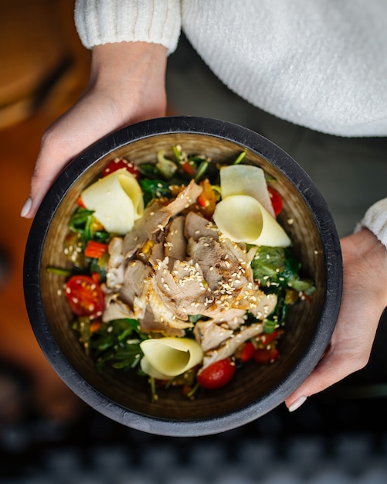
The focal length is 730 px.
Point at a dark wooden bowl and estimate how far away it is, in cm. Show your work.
Position in the image: (249, 379)
Endpoints: (54, 367), (320, 198)
Apparent size = sqrt((320 - 54)^2 + (367 - 198)^2) = 315 px
Real size: about 19.8 cm
Distance from the camera = focal length * real size / apparent size = 730 * 19.8 / 315 = 45.9 cm
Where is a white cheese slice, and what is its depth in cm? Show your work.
Position in the image: (249, 222)
Endpoints: (216, 206), (290, 243)
Apparent size = sqrt((290 - 216)^2 + (243 - 206)^2) = 83 px
Real size: about 5.4 cm
Distance from the camera = focal length * real size / apparent size = 730 * 5.4 / 83 = 47.5 cm
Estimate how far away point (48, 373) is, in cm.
66.2
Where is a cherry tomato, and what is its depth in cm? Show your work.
Position in the image: (84, 296)
Endpoints: (71, 277), (98, 316)
Apparent size = sqrt((98 - 71)^2 + (316 - 277)^2) = 47 px
Real size: about 3.3 cm
Distance from the camera = focal length * real size / apparent size = 730 * 3.3 / 47 = 51.3 cm
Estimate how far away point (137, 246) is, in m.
0.482
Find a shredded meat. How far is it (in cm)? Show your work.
Position in the image: (185, 278)
Endpoints: (126, 235), (259, 332)
Apparent size = sqrt((259 - 126)^2 + (332 - 235)^2) = 165 px
Real size: about 10.8 cm
Distance from the camera = focal length * real size / apparent size = 730 * 10.8 / 165 = 47.8 cm
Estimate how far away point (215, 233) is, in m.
0.474
